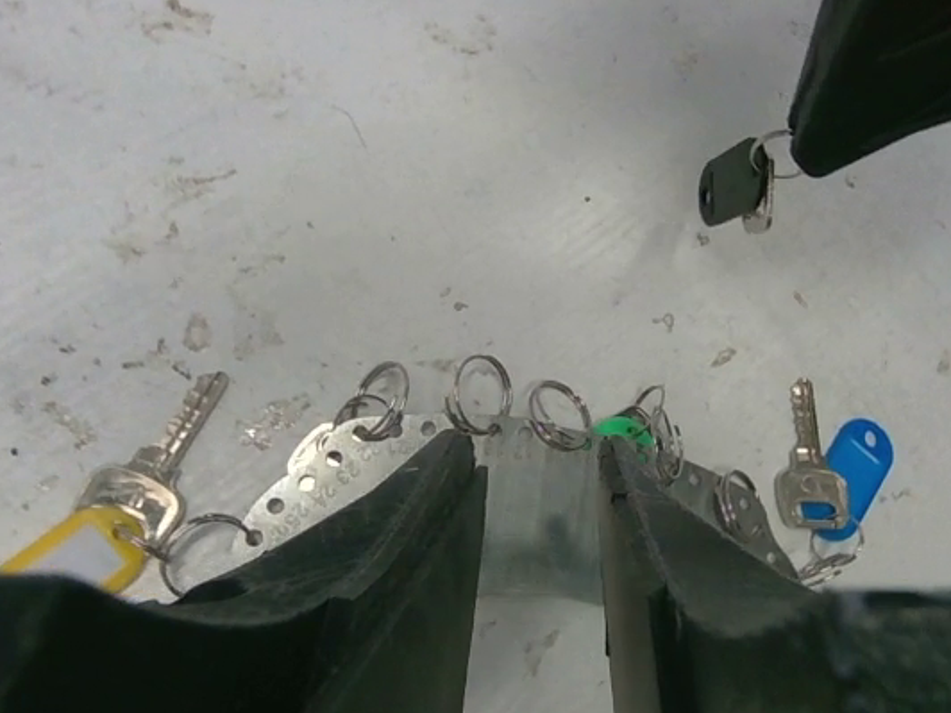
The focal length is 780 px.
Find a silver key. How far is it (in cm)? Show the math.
Location: (808, 485)
Endpoints: (795, 383), (816, 528)
Span in pixels = √((816 - 795)² + (528 - 383)²) = 147 px
True span ≈ 5.1 cm
Distance = focal length · true span / span in pixels = 780 · 5.1 / 147 = 27.1 cm
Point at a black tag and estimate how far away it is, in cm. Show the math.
Location: (730, 193)
Endpoints: (720, 156), (748, 214)
Span in pixels = √((748 - 720)² + (214 - 156)²) = 64 px
True span ≈ 1.8 cm
Distance = focal length · true span / span in pixels = 780 · 1.8 / 64 = 21.9 cm
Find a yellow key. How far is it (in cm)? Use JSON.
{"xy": [83, 551], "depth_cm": 19.2}
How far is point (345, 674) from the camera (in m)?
0.065
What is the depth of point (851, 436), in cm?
27.3
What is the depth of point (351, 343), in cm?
22.9
